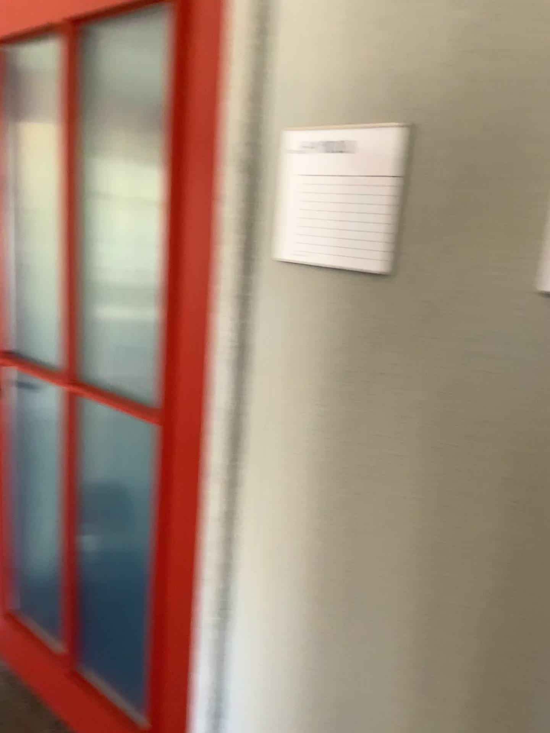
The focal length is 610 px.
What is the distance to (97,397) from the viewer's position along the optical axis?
1599mm

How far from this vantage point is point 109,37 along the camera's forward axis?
2479 mm

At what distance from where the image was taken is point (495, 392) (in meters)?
0.83

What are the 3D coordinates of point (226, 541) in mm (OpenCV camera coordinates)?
(-92, 355, 1180)

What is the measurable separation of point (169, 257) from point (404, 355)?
0.52m

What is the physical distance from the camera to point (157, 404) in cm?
135

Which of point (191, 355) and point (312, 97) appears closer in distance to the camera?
point (312, 97)

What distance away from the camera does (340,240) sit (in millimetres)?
947

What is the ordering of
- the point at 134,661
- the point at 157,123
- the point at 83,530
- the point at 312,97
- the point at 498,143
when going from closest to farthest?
the point at 498,143 → the point at 312,97 → the point at 134,661 → the point at 83,530 → the point at 157,123

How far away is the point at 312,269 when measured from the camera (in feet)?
3.28

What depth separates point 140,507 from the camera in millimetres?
1572

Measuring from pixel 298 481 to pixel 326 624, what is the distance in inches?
10.1

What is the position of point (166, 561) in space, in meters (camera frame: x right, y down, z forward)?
(-0.26, 0.48, 1.44)

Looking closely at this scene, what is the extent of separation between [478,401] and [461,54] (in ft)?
1.52

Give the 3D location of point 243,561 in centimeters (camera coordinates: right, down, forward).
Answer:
(-6, 39, 117)

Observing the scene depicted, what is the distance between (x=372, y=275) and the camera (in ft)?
3.05

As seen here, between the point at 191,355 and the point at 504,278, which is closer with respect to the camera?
the point at 504,278

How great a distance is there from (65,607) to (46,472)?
21.0 inches

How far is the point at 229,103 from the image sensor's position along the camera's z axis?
104cm

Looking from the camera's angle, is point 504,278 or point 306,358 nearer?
point 504,278

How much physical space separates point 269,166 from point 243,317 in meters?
0.26

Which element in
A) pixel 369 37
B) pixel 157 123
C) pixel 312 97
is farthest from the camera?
pixel 157 123

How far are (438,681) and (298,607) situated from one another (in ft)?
0.90
